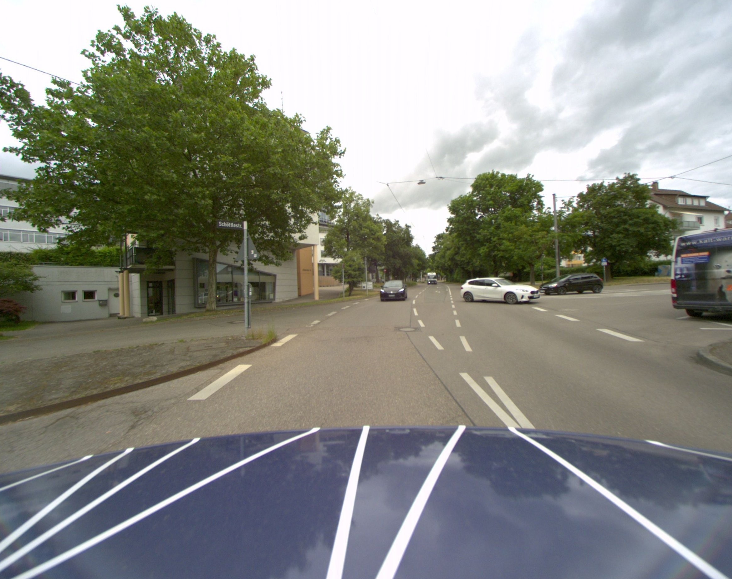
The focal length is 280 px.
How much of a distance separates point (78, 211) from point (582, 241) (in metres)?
44.2

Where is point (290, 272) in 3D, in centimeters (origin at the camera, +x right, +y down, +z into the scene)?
(-738, -167, 2780)

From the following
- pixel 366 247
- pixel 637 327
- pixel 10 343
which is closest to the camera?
pixel 637 327

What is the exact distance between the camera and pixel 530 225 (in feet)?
105

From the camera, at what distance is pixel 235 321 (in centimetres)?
1299

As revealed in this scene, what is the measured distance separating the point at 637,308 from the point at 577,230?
2242 cm

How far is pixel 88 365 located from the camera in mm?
5873

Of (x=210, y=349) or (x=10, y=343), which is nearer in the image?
(x=210, y=349)

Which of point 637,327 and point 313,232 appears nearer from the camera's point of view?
point 637,327

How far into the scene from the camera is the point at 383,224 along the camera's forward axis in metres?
45.6

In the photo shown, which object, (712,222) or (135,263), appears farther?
(712,222)

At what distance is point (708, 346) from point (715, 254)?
111 inches

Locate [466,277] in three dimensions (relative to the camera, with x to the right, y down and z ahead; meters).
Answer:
(21.71, -2.65, 60.75)

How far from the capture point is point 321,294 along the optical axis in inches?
1235

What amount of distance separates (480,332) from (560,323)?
134 inches

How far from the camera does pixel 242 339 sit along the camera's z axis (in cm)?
861

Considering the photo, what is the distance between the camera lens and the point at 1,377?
526 centimetres

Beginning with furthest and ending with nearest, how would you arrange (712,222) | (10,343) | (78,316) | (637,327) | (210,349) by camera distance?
(712,222)
(78,316)
(10,343)
(637,327)
(210,349)

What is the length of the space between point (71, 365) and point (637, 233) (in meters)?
40.0

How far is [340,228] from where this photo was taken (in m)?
31.9

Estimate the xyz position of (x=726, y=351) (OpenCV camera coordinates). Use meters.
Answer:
(7.69, 1.31, 6.02)

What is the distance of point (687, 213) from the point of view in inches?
1604

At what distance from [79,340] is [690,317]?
62.7 feet
